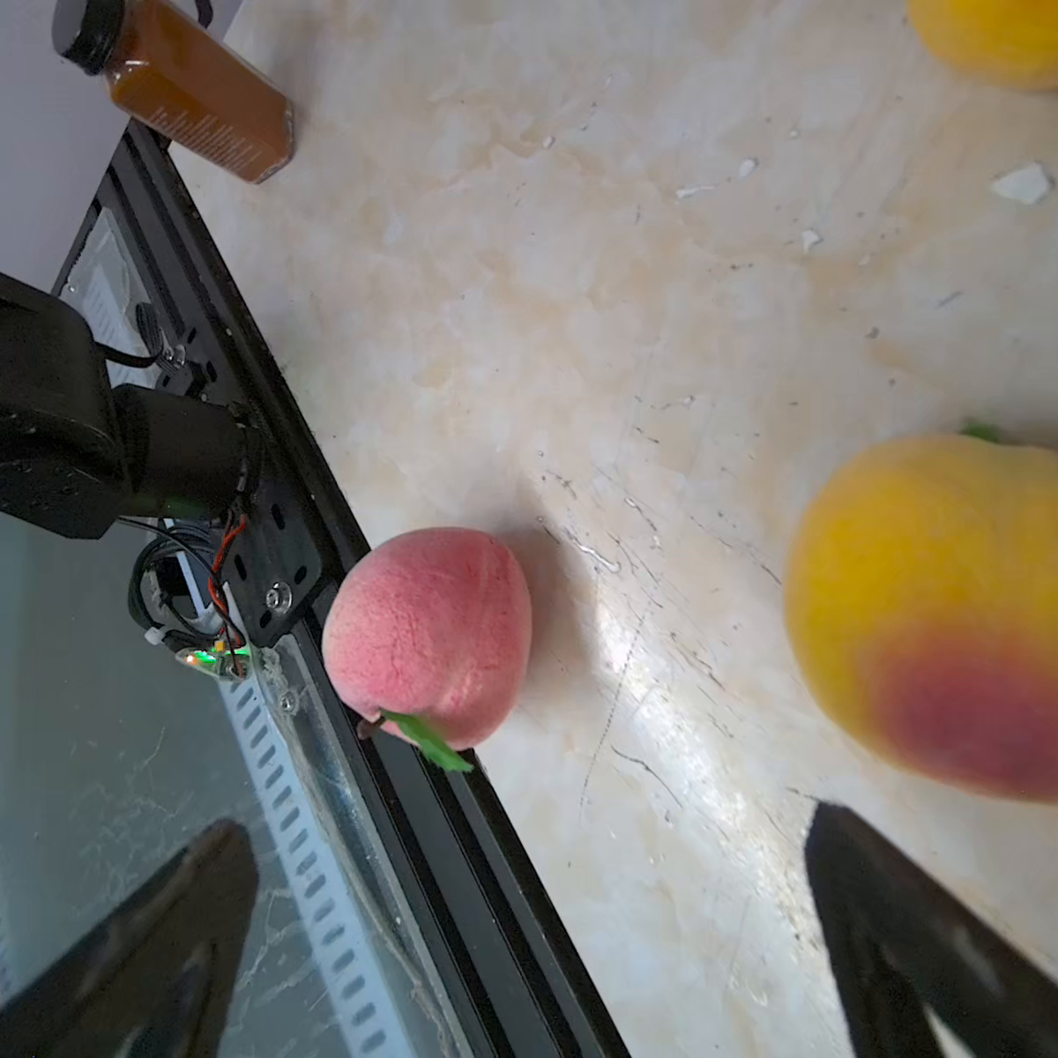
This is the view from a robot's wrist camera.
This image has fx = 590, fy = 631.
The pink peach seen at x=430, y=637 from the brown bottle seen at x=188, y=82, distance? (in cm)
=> 31.0 cm
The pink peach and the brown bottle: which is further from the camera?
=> The brown bottle
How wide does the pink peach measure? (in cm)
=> 6.9 cm
